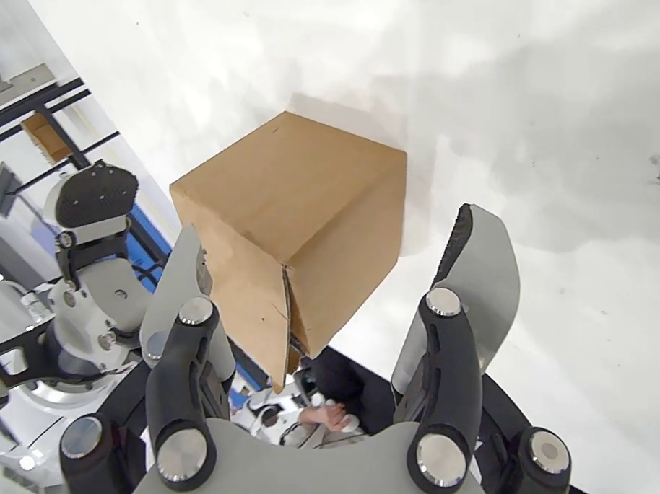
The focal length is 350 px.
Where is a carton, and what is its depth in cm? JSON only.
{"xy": [302, 197], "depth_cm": 14.1}
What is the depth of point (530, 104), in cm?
10.7
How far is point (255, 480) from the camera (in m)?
0.05
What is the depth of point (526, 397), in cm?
21.9
